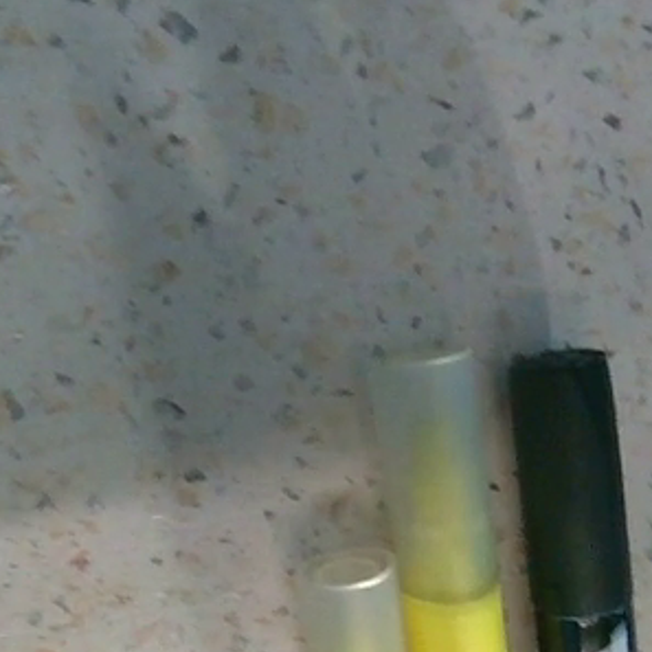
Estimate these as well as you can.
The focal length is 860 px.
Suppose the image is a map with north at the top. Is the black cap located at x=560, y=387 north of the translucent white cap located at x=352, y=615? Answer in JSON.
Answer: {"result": "yes"}
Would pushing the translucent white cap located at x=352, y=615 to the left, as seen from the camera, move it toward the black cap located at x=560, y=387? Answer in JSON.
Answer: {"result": "no"}
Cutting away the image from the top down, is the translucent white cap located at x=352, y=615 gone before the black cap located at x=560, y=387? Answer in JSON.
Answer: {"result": "no"}
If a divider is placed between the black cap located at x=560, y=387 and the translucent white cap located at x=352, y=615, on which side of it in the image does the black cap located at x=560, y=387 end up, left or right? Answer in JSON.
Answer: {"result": "right"}
